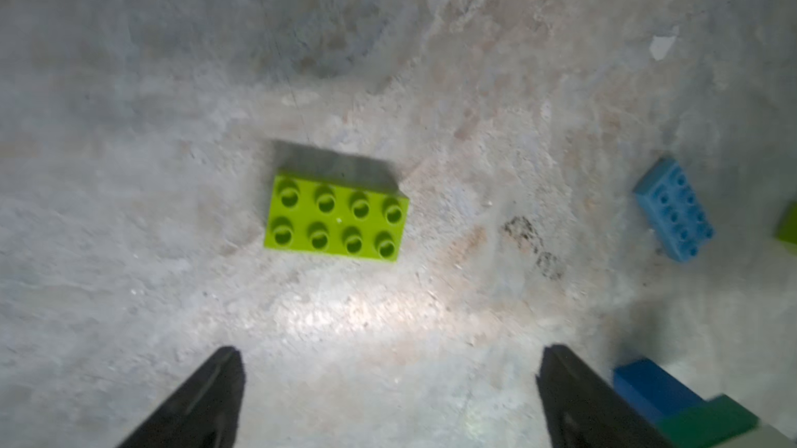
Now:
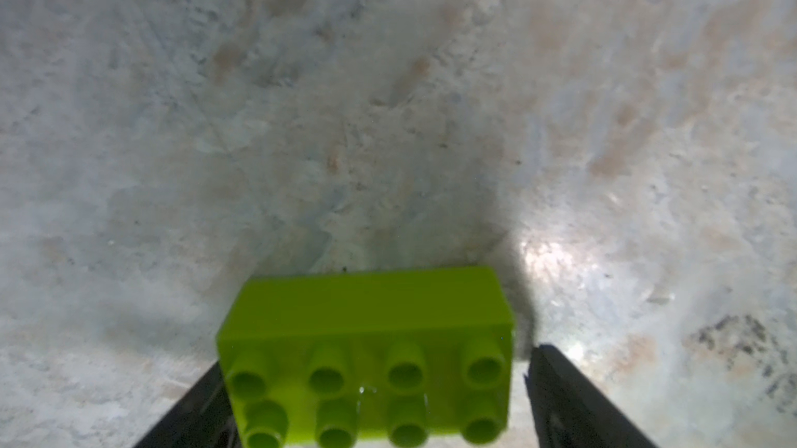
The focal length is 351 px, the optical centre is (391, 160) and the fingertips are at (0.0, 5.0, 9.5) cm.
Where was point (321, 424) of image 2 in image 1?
[314, 232]
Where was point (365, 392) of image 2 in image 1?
[338, 221]
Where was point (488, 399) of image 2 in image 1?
[392, 234]
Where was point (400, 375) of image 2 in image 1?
[358, 210]
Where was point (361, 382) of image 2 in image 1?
[338, 215]
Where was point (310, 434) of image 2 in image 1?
[306, 237]
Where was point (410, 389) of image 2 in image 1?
[361, 219]
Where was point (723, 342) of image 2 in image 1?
[515, 231]
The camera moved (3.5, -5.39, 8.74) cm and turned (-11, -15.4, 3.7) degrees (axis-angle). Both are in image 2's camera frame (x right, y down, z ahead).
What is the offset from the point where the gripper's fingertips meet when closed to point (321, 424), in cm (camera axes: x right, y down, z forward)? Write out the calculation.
Match in image 1: (314, 232)
Lens distortion: small
With the camera's turn undone = (314, 232) rotated by (11, 15.4, -3.7) degrees = (413, 164)
Shift in y = 164 - 424 = -260 px
Pixels from centre = 164 - 160 = 4 px
Depth = (focal length * move down - pixels from centre * move ahead) / shift = (351 * (-5.39) - 4 * 8.74) / (-260) = (-1891.89 - 34.96) / (-260) = -1926.85 / (-260) = 7.4 cm
Right of the camera ≈ -1.5 cm
Down from the camera ≈ 5.2 cm
From the fingertips = (right, down, depth) - fingertips = (-1.5, 5.2, 7.4) - (0.0, 5.0, 9.5) = (-1.5, 0.2, -2.1) cm
If I closed now, would that point be between the fingertips? yes
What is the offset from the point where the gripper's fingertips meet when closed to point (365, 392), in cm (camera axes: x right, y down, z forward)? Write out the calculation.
Match in image 1: (338, 221)
Lens distortion: small
With the camera's turn undone = (338, 221) rotated by (11, 15.4, -3.7) degrees = (435, 153)
Shift in y = 153 - 392 = -239 px
Pixels from centre = 153 - 160 = -7 px
Depth = (focal length * move down - pixels from centre * move ahead) / shift = (351 * (-5.39) - (-7) * 8.74) / (-239) = (-1891.89 - (-61.18)) / (-239) = -1830.71 / (-239) = 7.7 cm
Right of the camera ≈ -0.6 cm
Down from the camera ≈ 4.8 cm
From the fingertips = (right, down, depth) - fingertips = (-0.6, 4.8, 7.7) - (0.0, 5.0, 9.5) = (-0.6, -0.2, -1.8) cm
If I closed now, would that point be between the fingertips? maybe
